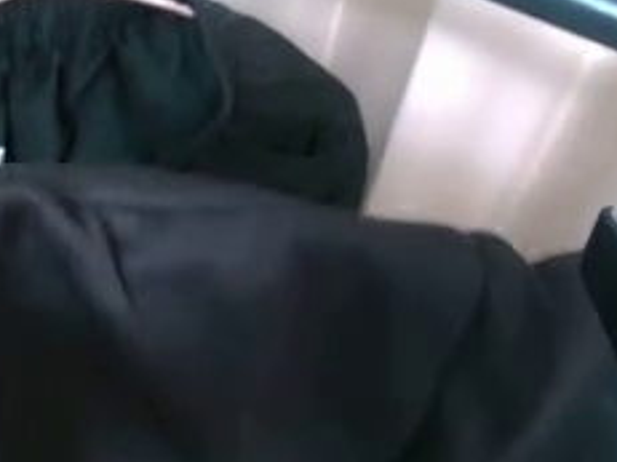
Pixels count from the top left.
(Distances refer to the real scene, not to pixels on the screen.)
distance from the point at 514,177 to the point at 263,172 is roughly 167 mm
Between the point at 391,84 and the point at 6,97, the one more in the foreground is the point at 6,97.
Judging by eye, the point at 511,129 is 554 mm from the camera.
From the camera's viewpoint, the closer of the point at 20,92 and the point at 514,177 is the point at 20,92.
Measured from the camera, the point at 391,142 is 579 mm away.
